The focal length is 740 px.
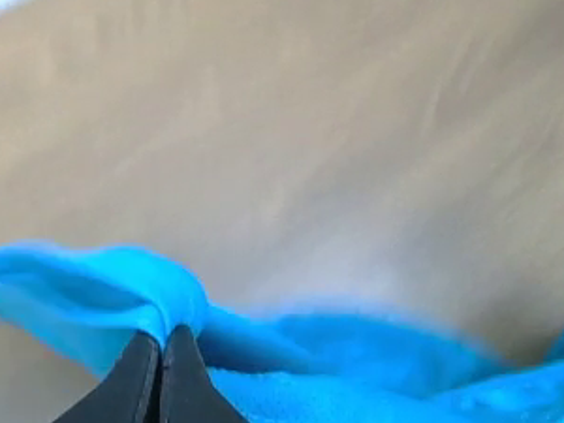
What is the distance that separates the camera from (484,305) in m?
0.48

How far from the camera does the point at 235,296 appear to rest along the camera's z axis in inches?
17.77

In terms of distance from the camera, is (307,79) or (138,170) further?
(307,79)

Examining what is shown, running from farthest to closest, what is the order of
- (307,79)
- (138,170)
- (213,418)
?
(307,79), (138,170), (213,418)

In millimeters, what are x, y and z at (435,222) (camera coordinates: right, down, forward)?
(99, 8, 499)

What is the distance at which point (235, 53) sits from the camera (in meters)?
0.52

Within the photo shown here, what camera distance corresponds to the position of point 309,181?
1.619ft

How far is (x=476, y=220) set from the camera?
506 mm

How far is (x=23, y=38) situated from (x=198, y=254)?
0.642 ft

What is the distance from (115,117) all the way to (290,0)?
16.1 centimetres

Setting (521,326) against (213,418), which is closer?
(213,418)

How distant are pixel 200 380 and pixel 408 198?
40.7 centimetres

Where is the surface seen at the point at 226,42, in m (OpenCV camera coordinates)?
(-0.040, -0.119, 0.524)

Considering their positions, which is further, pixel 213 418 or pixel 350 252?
pixel 350 252

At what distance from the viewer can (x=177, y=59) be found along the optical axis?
51.1cm

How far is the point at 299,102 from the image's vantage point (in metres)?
0.52

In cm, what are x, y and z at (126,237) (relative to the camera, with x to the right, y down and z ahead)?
(-9.7, 1.6, 45.3)

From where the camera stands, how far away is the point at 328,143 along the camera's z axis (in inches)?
19.98

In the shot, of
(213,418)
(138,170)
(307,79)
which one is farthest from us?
(307,79)

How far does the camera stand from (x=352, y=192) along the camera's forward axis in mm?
496

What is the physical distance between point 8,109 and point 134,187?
0.10m

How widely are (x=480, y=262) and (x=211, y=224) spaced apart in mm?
177

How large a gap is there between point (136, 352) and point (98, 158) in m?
0.36
